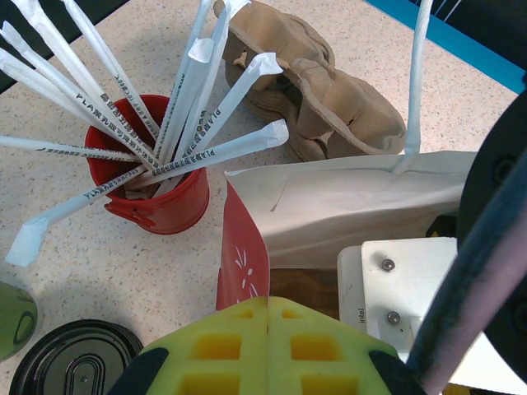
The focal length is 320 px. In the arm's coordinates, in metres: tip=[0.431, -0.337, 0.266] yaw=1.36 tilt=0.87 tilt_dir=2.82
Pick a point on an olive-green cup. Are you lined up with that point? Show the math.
Olive-green cup: pixel (19, 314)
Spot straight below the gripper: (237, 323)
Error right in the image ≈ -0.184 m
Error up in the image ≈ 0.005 m
Image right, in the arm's axes = (cos(yaw), sin(yaw)) = (cos(1.36), sin(1.36)) = (0.209, 0.978)
Image up, in the arm's axes = (-sin(yaw), cos(yaw)) = (-0.978, 0.209)
Move = error right · image right + error up · image up = -0.184 · (0.209, 0.978) + 0.005 · (-0.978, 0.209) = (-0.043, -0.179) m
New position = tip + move = (0.431, -0.337) + (-0.043, -0.179) = (0.388, -0.516) m
Length of the move = √((-0.043)² + (-0.179)²) = 0.184 m
Lined up (within 0.02 m)? 0.184 ≥ 0.02, so no
